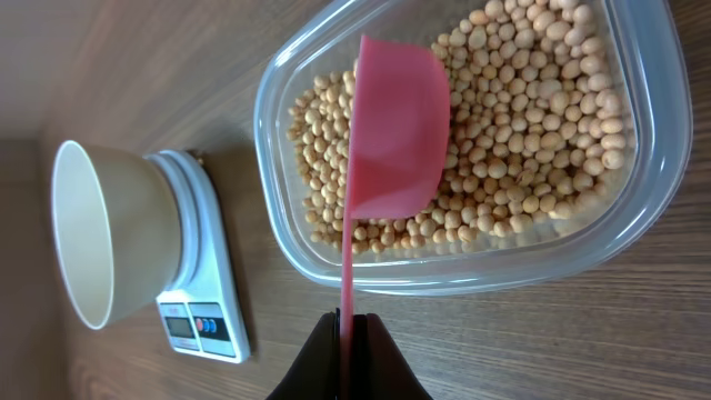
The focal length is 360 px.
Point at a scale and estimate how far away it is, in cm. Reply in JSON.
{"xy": [198, 305], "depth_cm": 35.6}
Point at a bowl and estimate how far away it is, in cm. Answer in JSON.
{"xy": [492, 265], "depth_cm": 11.9}
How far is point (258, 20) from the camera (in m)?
0.290
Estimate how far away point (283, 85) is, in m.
0.173
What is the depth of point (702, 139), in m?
0.132
